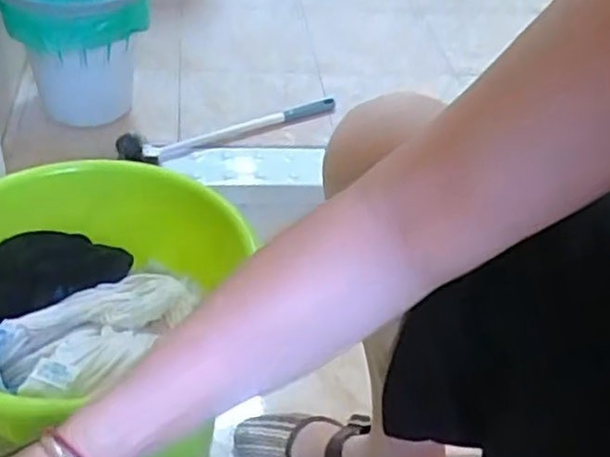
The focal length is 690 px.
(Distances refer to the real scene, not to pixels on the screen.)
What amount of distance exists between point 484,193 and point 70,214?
1.625 ft

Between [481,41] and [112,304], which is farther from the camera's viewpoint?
[481,41]

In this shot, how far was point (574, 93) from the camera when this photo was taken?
29.7cm

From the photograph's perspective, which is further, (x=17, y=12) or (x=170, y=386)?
(x=17, y=12)

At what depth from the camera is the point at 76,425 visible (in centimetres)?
36.0

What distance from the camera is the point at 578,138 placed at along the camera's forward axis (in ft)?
1.016

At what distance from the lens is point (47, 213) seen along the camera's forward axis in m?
0.700

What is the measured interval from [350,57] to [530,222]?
1252 mm

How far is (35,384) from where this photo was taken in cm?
52.7

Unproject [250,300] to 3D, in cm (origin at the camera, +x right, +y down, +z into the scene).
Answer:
(-3.1, 4.0, 37.9)

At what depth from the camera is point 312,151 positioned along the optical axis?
1.288m

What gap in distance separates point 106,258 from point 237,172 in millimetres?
572

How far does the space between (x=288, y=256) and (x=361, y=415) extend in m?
0.475

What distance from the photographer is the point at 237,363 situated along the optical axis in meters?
0.376

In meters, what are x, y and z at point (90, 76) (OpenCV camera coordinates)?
(-0.375, -0.267, 1.166)

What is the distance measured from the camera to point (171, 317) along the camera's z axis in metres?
0.609

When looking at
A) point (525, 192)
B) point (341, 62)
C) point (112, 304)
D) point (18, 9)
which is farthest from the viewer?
point (341, 62)

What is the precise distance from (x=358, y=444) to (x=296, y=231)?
1.406 feet

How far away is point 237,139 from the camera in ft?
4.214

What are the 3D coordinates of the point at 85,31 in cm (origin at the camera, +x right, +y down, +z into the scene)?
(-35.3, -31.7, 107.2)

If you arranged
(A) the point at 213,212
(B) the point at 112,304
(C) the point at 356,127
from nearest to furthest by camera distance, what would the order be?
1. (C) the point at 356,127
2. (B) the point at 112,304
3. (A) the point at 213,212

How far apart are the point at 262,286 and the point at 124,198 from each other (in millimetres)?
378

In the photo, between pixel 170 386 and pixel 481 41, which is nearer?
pixel 170 386
